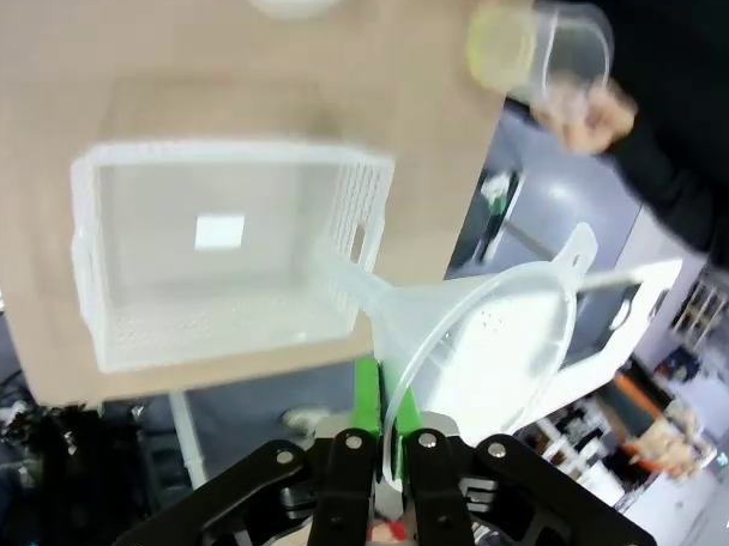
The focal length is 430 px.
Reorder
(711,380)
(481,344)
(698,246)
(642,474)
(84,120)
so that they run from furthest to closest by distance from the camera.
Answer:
1. (711,380)
2. (642,474)
3. (698,246)
4. (84,120)
5. (481,344)

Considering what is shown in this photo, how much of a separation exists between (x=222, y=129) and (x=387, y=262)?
0.288m

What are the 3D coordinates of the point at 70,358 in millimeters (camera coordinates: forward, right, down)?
(416, -341, 98)

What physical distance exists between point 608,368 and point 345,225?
1.476 metres

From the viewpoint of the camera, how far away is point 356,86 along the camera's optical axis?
419 mm

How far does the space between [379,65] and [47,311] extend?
43.8 cm

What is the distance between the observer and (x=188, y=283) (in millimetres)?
452

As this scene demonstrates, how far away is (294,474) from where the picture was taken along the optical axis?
0.092m

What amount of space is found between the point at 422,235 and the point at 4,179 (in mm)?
502

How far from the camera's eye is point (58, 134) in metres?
0.300

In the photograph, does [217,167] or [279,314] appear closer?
[217,167]

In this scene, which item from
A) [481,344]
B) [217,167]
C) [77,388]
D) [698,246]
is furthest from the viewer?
[698,246]

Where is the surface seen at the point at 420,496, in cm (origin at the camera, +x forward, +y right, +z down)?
(8.2, 1.2, 4.7)

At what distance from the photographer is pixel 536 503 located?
0.272 ft

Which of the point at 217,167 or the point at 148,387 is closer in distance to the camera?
the point at 217,167

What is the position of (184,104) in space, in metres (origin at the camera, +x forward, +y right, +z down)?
(0.349, -0.162, -0.152)

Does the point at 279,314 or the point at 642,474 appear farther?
the point at 642,474

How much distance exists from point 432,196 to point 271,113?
245mm

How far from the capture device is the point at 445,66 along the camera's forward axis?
45.2 cm

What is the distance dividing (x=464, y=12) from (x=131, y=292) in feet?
1.570

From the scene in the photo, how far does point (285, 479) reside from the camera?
0.298ft

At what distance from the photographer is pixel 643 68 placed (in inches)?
16.29

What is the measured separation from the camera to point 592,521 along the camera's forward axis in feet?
0.238
